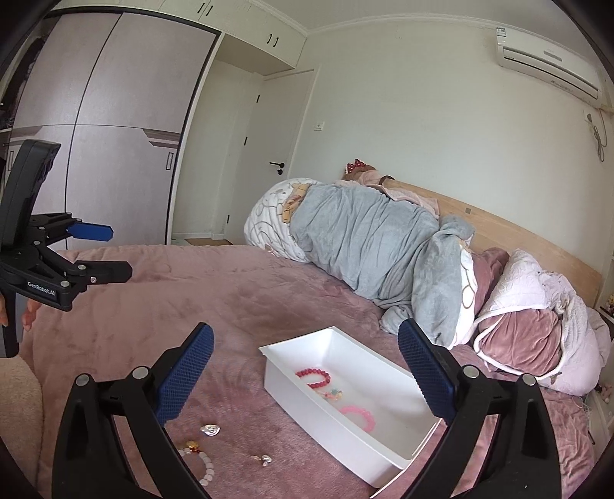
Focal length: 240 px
Could you estimate how far the spot at <190, 367> is from the camera in centimeters? -> 8.2 cm, roughly.
From where this photo was taken, how far away is the spot at <467, 368> in centimeters? -> The depth is 6.4 cm.
please estimate depth for the spot at <130, 243>
Measure in centimeters. -> Its depth is about 150.4 cm.
Tell me how far into the scene the spot at <281, 318> sits, measured from the camera. Measure in centimeters. -> Its depth is about 65.5 cm.
Distance of the spot at <170, 257> from camera < 140 cm? (Y/N) -> Y
